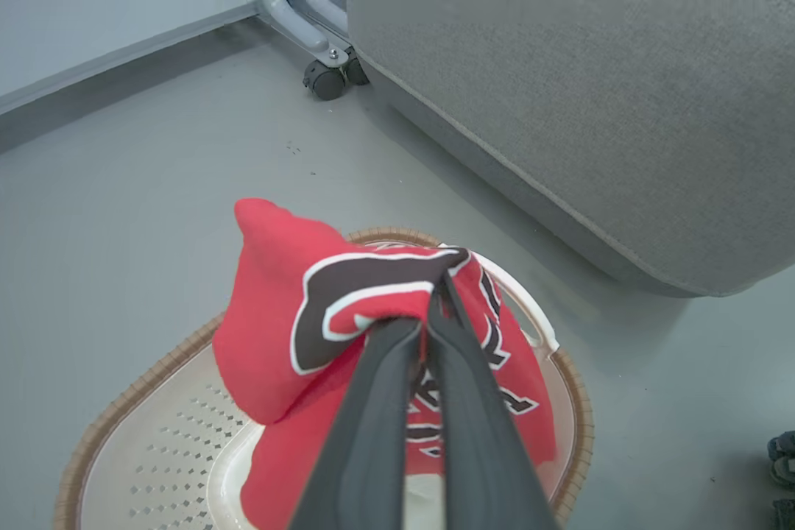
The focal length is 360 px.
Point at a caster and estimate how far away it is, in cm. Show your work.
Pixel: (325, 83)
Edge pixels: (304, 74), (343, 89)
Size in pixels = √((343 − 304)² + (89 − 74)²) = 42 px
Real size ≈ 6.2 cm
Distance from the camera = focal length × real size ÷ size in pixels = 360 × 6.2 ÷ 42 = 53.1 cm
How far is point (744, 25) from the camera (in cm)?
21.2
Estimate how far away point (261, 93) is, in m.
0.580
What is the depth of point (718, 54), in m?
0.223
